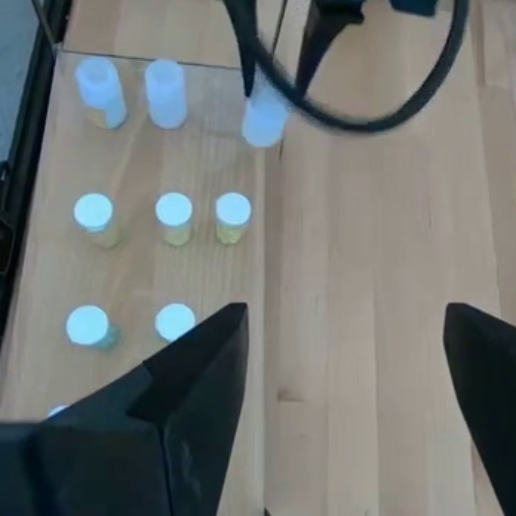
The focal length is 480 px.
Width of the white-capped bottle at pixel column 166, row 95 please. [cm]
3.2 cm
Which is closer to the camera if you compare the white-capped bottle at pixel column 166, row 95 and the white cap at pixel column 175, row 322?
Closer: the white cap
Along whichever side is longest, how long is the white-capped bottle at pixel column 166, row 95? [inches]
Best guess, 2.4 in.
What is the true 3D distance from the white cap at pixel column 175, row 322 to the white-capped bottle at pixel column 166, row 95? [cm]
Roughly 19.1 cm in a straight line.
